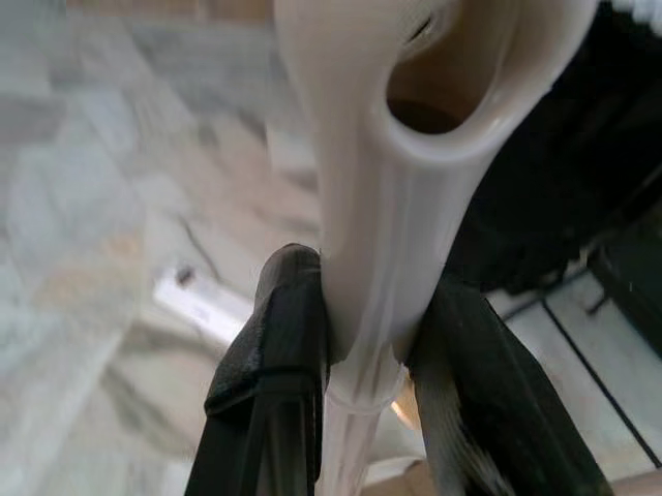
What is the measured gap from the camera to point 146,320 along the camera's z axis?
2.924ft

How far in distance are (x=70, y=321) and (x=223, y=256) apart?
34.4 cm

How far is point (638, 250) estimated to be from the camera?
0.796 m

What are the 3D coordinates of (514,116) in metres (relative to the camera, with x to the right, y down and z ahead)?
(0.026, -0.019, 0.060)

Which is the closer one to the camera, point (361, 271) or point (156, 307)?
point (361, 271)

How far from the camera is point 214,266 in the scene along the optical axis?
1.010 m

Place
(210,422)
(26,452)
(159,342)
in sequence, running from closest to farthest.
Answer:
(210,422)
(26,452)
(159,342)

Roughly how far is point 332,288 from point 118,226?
3.551ft

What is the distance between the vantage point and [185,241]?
1.039 metres

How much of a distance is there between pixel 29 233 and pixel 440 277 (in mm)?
1127

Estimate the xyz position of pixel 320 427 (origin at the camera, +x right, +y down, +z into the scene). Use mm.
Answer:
(-2, 28, 65)

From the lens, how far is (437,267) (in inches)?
2.76

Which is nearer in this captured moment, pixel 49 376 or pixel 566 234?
pixel 49 376

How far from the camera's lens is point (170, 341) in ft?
2.875

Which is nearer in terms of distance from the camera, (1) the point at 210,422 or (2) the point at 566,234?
(1) the point at 210,422

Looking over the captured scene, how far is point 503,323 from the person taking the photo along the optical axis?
7.3cm

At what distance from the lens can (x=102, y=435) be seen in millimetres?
754

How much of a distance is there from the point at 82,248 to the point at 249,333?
41.47 inches

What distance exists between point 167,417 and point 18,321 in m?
0.362

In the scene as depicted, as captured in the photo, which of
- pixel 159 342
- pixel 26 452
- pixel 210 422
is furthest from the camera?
pixel 159 342

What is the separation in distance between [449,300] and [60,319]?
0.982 meters

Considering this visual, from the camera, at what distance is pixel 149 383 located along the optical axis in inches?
32.30

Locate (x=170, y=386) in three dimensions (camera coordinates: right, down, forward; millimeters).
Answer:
(-322, 272, 825)
